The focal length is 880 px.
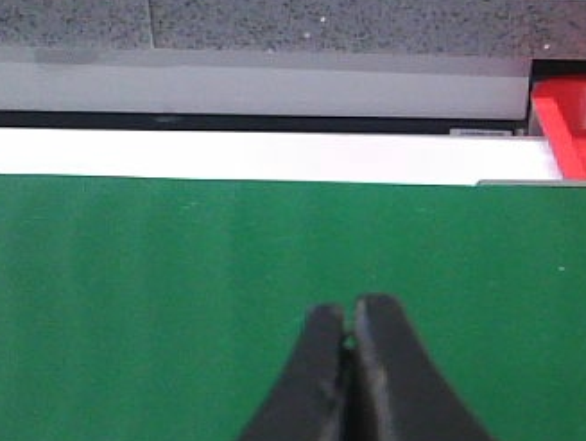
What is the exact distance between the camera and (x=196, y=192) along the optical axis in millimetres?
356

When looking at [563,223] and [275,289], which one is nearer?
[275,289]

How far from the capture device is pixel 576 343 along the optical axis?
0.914 ft

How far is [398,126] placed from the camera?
0.553 m

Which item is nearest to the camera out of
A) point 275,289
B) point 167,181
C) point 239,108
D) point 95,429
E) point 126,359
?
point 95,429

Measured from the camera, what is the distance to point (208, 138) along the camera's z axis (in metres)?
0.545

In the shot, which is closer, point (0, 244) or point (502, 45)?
point (0, 244)

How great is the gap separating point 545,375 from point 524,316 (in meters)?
0.027

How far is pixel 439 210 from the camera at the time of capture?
1.119 feet

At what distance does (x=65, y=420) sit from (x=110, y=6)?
30.2 cm

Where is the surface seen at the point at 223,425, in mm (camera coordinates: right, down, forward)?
(-19, 57, 257)

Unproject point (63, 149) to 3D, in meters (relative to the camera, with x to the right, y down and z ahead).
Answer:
(-0.137, -0.043, 0.538)

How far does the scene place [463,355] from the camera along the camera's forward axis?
0.275 metres

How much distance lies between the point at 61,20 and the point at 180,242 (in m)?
0.238

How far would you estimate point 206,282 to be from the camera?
0.309 m

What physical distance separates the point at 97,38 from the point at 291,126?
0.423ft

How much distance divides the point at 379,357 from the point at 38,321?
219 millimetres

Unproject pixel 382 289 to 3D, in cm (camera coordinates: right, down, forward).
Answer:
(3.0, 2.3, 30.2)

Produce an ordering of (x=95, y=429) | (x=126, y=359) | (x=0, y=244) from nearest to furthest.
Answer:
(x=95, y=429)
(x=126, y=359)
(x=0, y=244)

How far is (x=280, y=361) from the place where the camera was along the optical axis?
27.6 cm

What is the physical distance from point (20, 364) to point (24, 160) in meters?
0.272

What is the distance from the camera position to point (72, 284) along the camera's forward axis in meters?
0.310

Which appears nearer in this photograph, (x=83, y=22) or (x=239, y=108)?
(x=83, y=22)
